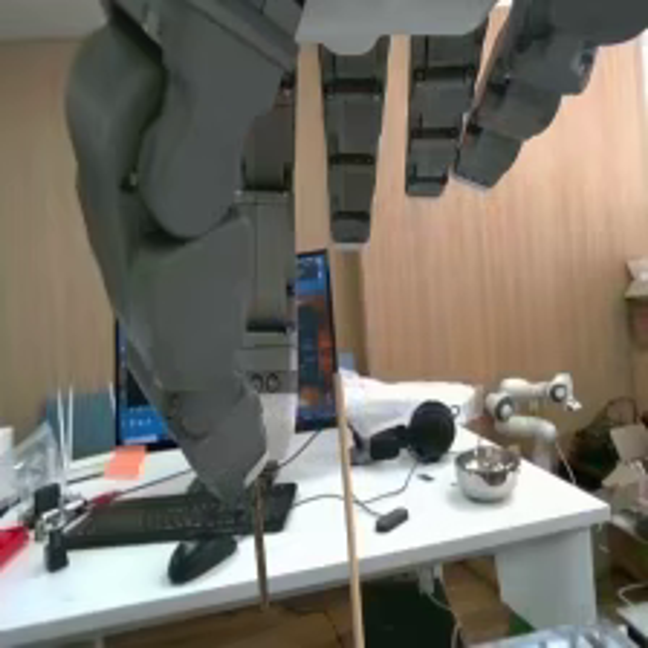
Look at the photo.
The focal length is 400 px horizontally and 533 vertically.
[request] The spot at x=235, y=617 nearer to the lens than the metal bowl at x=487, y=472? Reply YES or NO.
[reply] NO
[request] The spot at x=79, y=496 nearer to the lens than the spot at x=510, y=429? Reply YES or NO.
[reply] YES
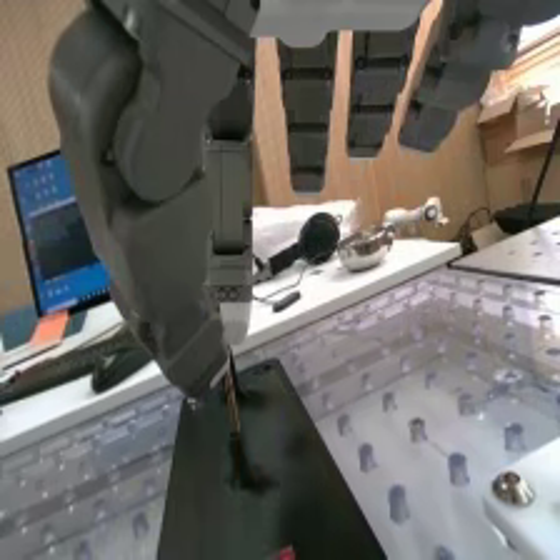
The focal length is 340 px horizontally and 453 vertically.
[request] The black plate at x=281, y=493 nearer to the lens than the lit monitor at x=56, y=238? Reply YES or NO.
[reply] YES
[request] The spot at x=143, y=496 nearer to the lens than the shiny bowl at x=363, y=251? Reply YES or NO.
[reply] YES
